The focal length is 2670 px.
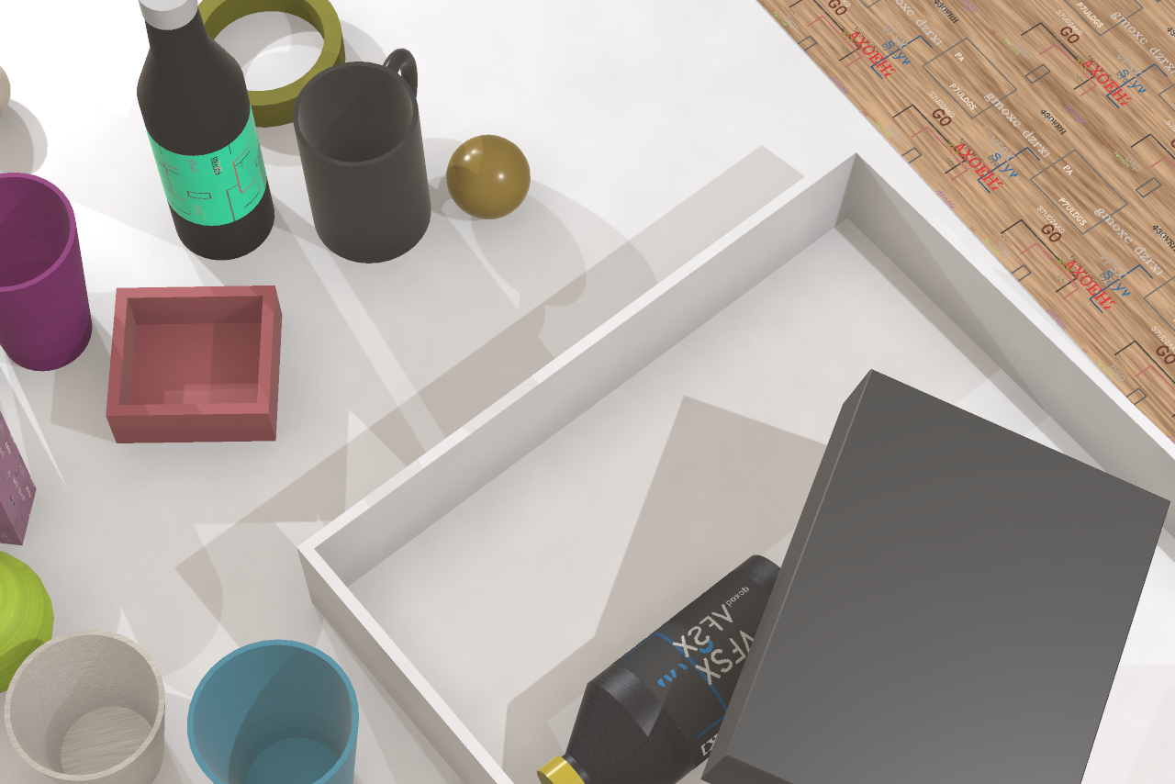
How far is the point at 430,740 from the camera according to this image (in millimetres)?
1441

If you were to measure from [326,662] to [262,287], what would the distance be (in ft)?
0.897

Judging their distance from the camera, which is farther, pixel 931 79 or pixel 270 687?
pixel 931 79

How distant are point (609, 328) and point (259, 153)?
233mm

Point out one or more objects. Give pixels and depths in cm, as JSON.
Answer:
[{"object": "bottle", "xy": [667, 689], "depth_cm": 138.0}, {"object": "box", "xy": [940, 608], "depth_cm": 135.6}]

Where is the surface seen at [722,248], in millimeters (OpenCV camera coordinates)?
(76, -81, 1499)

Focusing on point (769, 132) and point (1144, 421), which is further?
point (769, 132)

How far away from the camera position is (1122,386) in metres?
2.484

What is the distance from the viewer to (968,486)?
1.383 m

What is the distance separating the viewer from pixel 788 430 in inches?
60.10

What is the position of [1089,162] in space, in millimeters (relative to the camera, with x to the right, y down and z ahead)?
(488, -223, 2598)

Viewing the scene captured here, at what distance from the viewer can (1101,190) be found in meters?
2.583

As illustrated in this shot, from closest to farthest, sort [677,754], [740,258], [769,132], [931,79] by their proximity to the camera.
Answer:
[677,754], [740,258], [769,132], [931,79]

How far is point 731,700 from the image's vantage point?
1.374 meters

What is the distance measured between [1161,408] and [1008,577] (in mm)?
1152

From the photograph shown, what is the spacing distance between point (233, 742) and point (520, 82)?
46.7cm

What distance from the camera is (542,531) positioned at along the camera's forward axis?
1.500m

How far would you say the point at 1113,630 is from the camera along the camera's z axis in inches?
53.92
